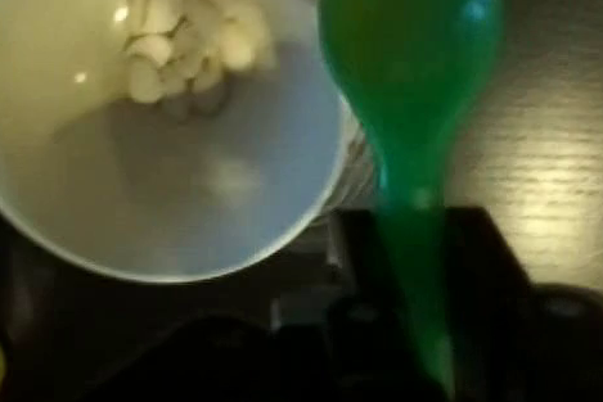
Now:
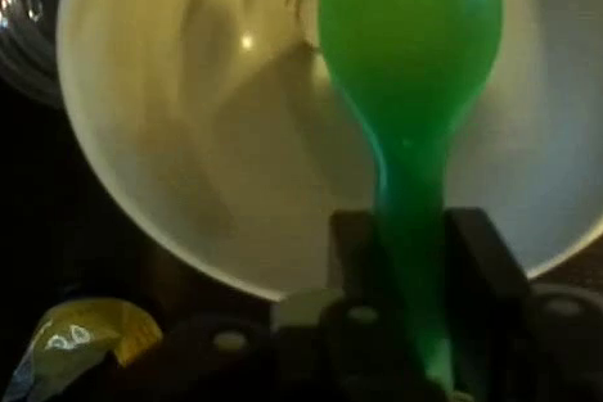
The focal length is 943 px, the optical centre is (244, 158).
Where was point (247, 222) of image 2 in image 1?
[58, 209]
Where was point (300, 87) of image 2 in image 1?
[116, 127]
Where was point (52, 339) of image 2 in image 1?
out of view
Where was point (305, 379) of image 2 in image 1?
on the gripper
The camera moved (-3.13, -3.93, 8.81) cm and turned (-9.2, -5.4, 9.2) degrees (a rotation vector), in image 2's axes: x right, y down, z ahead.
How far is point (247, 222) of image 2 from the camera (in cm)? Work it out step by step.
Same point in image 1: (58, 209)
Lens distortion: small
With the camera's turn undone = (58, 209) rotated by (9.2, 5.4, -9.2) degrees = (147, 80)
Parallax in y = 80 − 222 = -142 px
Pixels from centre = 80 − 158 = -78 px
Depth = (focal length × move down − pixels from centre × move ahead) / parallax = (943 × (-3.93) − (-78) × 8.81) / (-142) = (-3705.99 − (-687.18)) / (-142) = -3018.81 / (-142) = 21.3 cm
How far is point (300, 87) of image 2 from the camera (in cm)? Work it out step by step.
Same point in image 1: (116, 127)
Lens distortion: small
With the camera's turn undone = (116, 127) rotated by (9.2, 5.4, -9.2) degrees = (188, -11)
Parallax in x = 188 − 300 = -112 px
Pixels from centre = 188 − 244 = -56 px
Depth = (focal length × move right − pixels from centre × move ahead) / parallax = (943 × (-3.13) − (-56) × 8.81) / (-112) = (-2951.59 − (-493.36)) / (-112) = -2458.23 / (-112) = 21.9 cm
